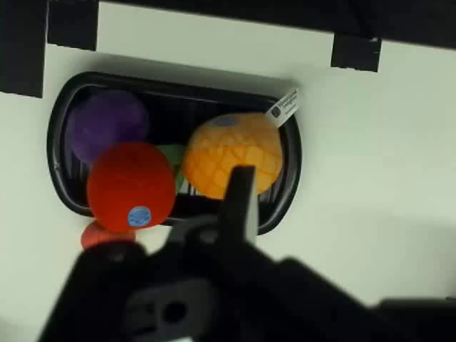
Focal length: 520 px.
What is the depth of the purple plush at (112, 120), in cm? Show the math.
Physical size ≈ 8.3 cm
Edges: (66, 141), (144, 106)
Size in pixels = √((144 - 66)² + (141 - 106)²) = 85 px
Distance from the camera = focal length × physical size / size in pixels = 520 × 8.3 / 85 = 50.8 cm
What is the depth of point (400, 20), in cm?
132.4
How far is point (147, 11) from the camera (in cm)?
52.7
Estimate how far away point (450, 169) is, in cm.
57.5
